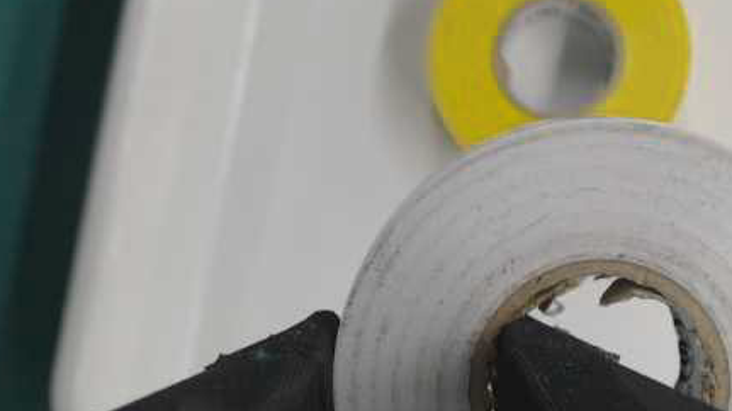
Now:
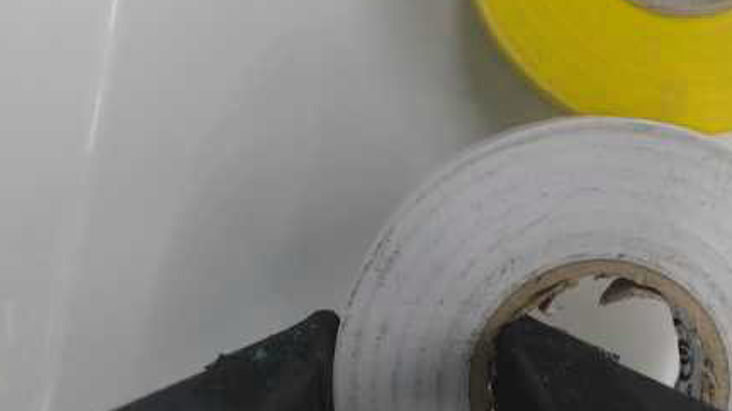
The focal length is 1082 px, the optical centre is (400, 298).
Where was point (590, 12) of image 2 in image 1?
[502, 118]
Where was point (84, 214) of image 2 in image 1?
[208, 245]
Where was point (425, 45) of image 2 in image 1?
[411, 140]
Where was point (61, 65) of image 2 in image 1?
[198, 156]
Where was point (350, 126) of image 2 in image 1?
[368, 189]
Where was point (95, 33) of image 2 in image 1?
[217, 137]
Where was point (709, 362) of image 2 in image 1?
moved
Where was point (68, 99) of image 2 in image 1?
[201, 176]
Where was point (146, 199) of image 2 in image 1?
[246, 235]
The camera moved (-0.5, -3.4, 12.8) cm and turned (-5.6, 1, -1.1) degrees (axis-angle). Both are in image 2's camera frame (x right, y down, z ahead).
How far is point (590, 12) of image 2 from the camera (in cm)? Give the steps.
Same point in image 1: (502, 118)
Lens distortion: small
With the camera's turn undone = (502, 118) rotated by (5.6, -1, 1.1) degrees = (489, 9)
Disparity in x = 489 - 590 = -101 px
Pixels from centre = 489 - 400 = 89 px
Depth = (focal length * move right - pixels from centre * move ahead) / disparity = (1082 * (-0.5) - 89 * 12.8) / (-101) = (-541 - 1139.2) / (-101) = -1680.2 / (-101) = 16.6 cm
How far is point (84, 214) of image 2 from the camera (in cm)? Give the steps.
Same point in image 1: (208, 245)
Lens distortion: small
With the camera's turn undone = (208, 245) rotated by (5.6, -1, 1.1) degrees = (189, 134)
Disparity in x = 189 - 84 = 105 px
Pixels from centre = 189 - 400 = -211 px
Depth = (focal length * move right - pixels from centre * move ahead) / disparity = (1082 * (-0.5) - (-211) * 12.8) / 105 = (-541 - (-2700.8)) / 105 = 2159.8 / 105 = 20.6 cm
